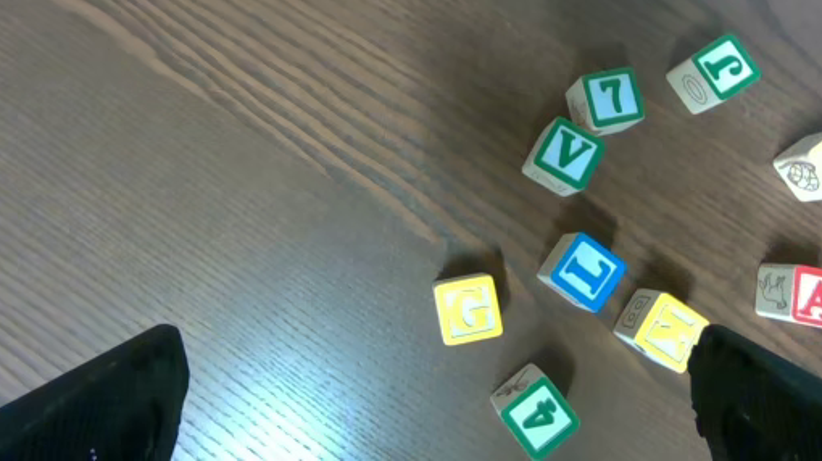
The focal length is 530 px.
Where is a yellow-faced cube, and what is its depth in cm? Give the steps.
Pixel: (464, 294)
Edges: (462, 278), (474, 341)
Span in pixels = √((474 - 462)² + (341 - 278)²) = 64 px
True span ≈ 3.2 cm
Depth = focal length × true span / span in pixels = 530 × 3.2 / 64 = 26.5 cm
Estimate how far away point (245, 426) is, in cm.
27.8
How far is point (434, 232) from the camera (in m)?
0.297
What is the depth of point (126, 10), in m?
0.310
